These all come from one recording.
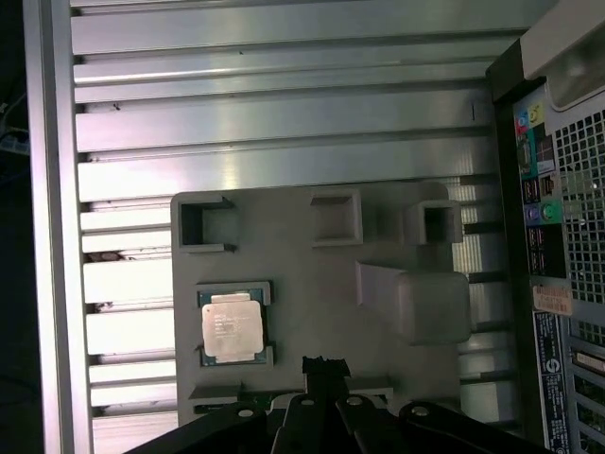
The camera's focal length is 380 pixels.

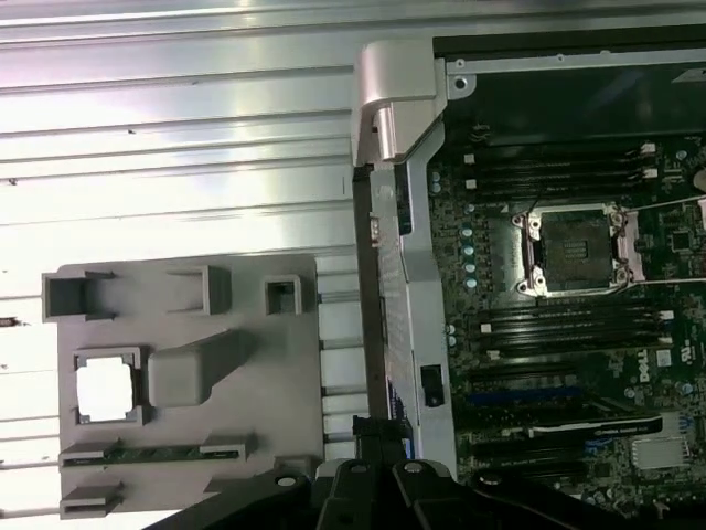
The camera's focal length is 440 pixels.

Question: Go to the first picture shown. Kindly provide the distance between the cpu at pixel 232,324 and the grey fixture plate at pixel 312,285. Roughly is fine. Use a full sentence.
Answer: Measured point to point, the cpu at pixel 232,324 and the grey fixture plate at pixel 312,285 are 7 centimeters apart.

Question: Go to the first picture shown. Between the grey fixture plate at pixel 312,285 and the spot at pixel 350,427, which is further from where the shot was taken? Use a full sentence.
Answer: Checking the spot at pixel 350,427 against the grey fixture plate at pixel 312,285, the farther from the camera turns out to be the grey fixture plate at pixel 312,285.

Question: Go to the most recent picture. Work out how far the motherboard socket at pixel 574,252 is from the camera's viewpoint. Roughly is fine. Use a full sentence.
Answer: Measured from the camera, the motherboard socket at pixel 574,252 is 36 centimeters away.

